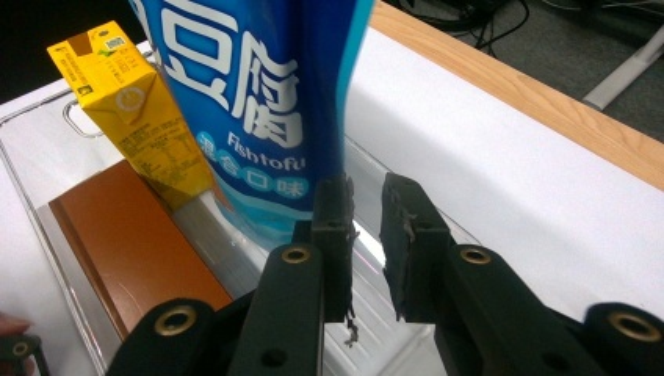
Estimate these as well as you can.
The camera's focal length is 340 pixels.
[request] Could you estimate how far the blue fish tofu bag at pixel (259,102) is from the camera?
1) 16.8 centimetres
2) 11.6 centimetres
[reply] 2
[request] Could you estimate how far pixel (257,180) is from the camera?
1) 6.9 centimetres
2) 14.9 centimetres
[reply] 2
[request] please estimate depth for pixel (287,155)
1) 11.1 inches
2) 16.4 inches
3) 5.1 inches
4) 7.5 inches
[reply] 3
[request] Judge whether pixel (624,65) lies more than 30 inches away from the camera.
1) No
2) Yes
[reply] 2
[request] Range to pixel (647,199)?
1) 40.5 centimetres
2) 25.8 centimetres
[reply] 2
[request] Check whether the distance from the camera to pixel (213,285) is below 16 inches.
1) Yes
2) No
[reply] 1
